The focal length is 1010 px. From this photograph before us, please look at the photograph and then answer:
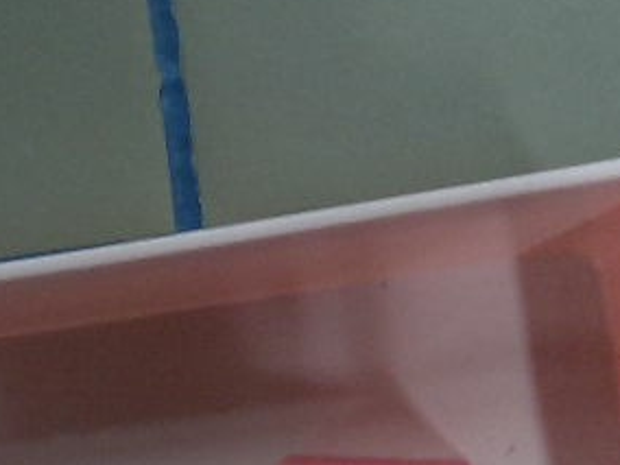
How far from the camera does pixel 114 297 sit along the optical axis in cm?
30.6

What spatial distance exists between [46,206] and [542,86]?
17.9 cm

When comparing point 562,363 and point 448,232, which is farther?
point 562,363

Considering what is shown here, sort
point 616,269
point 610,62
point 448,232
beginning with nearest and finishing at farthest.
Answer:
point 448,232 → point 616,269 → point 610,62

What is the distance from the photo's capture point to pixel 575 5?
0.352 m

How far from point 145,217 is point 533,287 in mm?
137

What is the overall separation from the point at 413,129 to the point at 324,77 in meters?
0.037

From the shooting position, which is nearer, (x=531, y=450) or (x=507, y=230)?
(x=507, y=230)

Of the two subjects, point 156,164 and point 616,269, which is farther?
point 156,164

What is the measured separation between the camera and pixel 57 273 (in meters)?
0.258

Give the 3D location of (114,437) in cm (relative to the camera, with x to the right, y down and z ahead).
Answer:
(-6.8, 7.2, 34.9)

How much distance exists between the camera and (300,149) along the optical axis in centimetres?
35.6

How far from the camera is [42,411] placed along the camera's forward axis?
1.156 ft

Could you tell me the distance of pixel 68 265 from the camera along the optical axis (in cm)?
25.3

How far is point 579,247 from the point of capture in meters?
0.328

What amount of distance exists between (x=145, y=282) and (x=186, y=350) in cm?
6.8

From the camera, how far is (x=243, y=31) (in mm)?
364

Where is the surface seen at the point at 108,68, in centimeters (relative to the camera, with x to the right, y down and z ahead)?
(-7.3, -5.9, 36.8)

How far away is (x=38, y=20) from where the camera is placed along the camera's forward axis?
373 mm

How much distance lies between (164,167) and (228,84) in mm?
37

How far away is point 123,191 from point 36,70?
55 millimetres

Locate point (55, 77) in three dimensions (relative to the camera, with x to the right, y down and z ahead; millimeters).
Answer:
(-92, -56, 369)

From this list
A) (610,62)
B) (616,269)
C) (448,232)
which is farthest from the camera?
(610,62)
